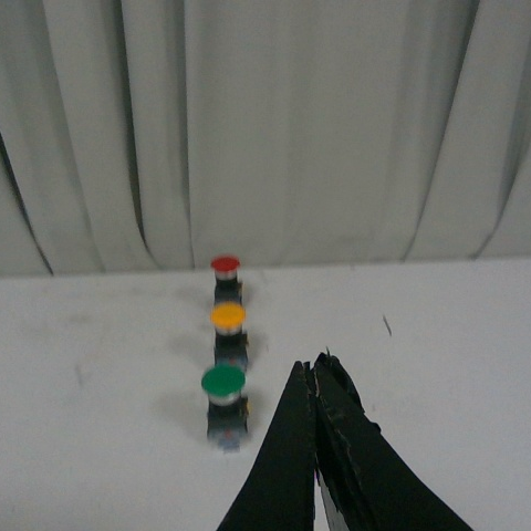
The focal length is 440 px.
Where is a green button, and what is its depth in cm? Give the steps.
Location: (224, 381)
Edge pixels: (201, 381), (243, 381)
Size in the image = 243 - 201 = 42 px
Actual size ≈ 3.6 cm
Distance = focal length · actual size / size in the image = 440 · 3.6 / 42 = 37.7 cm
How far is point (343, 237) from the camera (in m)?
0.669
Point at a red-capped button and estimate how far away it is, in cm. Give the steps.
Location: (224, 264)
Edge pixels: (210, 263), (239, 263)
Size in the image = 239 - 210 = 29 px
Actual size ≈ 3.7 cm
Distance = focal length · actual size / size in the image = 440 · 3.7 / 29 = 56.1 cm
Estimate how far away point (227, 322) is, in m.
0.454
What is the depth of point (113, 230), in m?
0.642
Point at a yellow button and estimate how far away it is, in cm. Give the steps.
Location: (228, 314)
Edge pixels: (211, 315), (245, 315)
Size in the image = 245 - 211 = 34 px
Actual size ≈ 3.5 cm
Distance = focal length · actual size / size in the image = 440 · 3.5 / 34 = 45.3 cm
